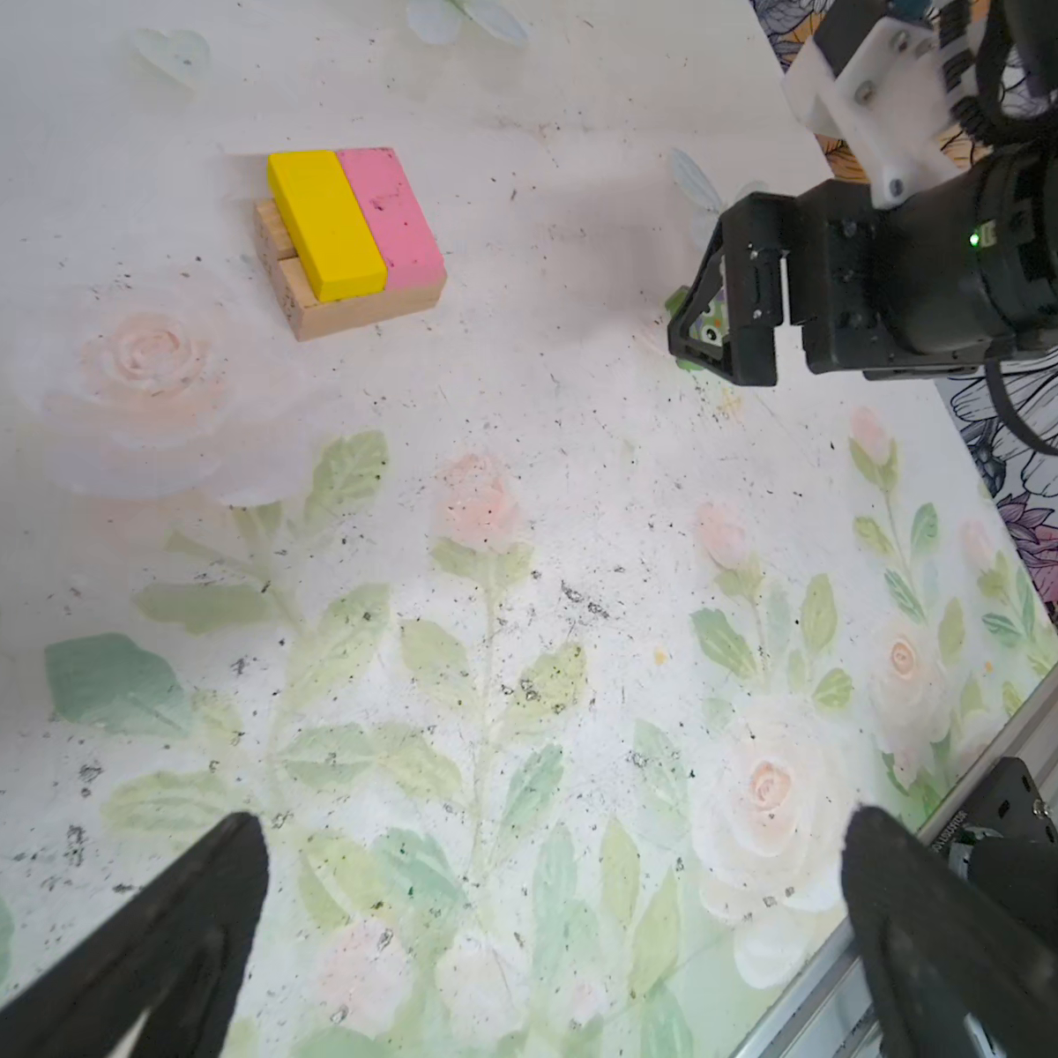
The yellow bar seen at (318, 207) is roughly 3.3 centimeters across.
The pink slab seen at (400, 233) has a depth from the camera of 27.5 centimeters.
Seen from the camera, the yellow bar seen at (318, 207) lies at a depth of 26.1 centimeters.
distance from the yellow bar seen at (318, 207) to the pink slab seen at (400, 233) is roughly 3.5 centimeters
